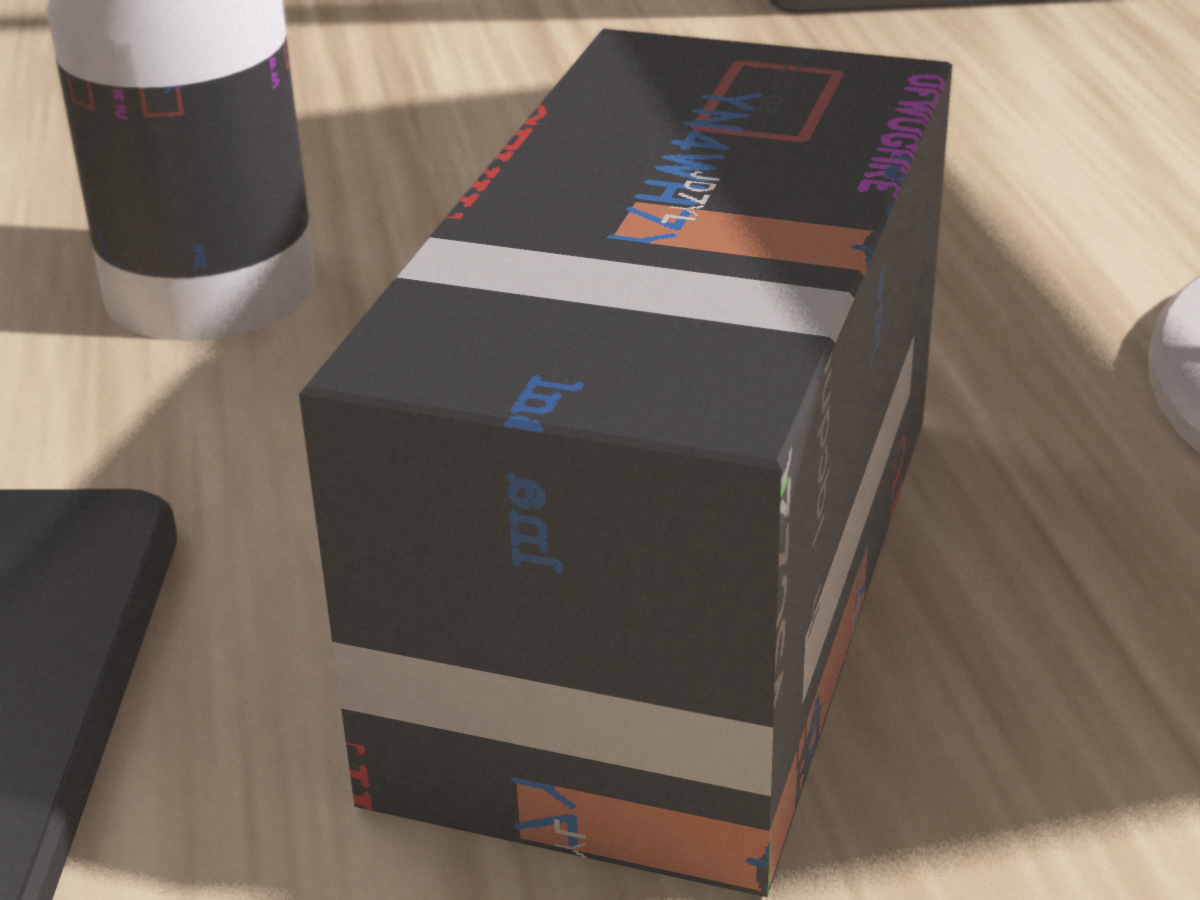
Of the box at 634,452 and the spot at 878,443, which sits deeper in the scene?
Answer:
spot at 878,443
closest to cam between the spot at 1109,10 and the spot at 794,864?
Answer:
spot at 794,864
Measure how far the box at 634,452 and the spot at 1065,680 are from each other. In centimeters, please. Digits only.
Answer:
10.8
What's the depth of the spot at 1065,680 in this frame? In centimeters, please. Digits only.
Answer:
30.6
